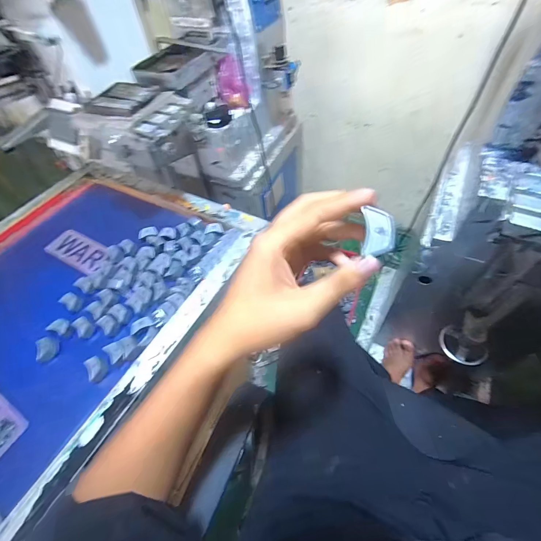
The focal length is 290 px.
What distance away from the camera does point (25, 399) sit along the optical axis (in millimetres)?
464

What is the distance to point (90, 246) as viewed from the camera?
0.642 m

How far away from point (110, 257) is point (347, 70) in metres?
0.986

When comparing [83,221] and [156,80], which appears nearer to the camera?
[156,80]

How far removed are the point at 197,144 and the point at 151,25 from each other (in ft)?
3.033

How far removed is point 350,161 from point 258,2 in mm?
748

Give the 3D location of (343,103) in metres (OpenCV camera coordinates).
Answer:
(0.278, -0.631, 1.106)

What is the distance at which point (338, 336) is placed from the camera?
56.7 centimetres

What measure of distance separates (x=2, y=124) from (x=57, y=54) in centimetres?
31.9

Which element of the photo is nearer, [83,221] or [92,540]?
[92,540]

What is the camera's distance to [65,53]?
2.487 ft

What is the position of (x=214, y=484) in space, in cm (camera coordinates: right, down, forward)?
(-7.2, 27.6, 37.7)

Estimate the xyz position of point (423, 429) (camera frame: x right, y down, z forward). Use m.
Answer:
(0.265, 0.275, 0.505)

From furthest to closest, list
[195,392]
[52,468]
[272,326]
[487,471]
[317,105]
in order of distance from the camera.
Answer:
1. [317,105]
2. [487,471]
3. [52,468]
4. [195,392]
5. [272,326]

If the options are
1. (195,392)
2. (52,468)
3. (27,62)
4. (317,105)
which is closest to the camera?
(195,392)

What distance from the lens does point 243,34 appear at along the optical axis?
61.5 centimetres

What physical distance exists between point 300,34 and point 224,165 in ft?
2.074

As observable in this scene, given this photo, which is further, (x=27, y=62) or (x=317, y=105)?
(x=317, y=105)

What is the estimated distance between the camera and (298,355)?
1.705ft

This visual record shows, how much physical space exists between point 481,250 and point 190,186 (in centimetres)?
66.6

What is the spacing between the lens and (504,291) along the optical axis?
1.777ft

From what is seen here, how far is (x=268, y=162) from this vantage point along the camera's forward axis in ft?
2.518

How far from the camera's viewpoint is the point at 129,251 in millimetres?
598
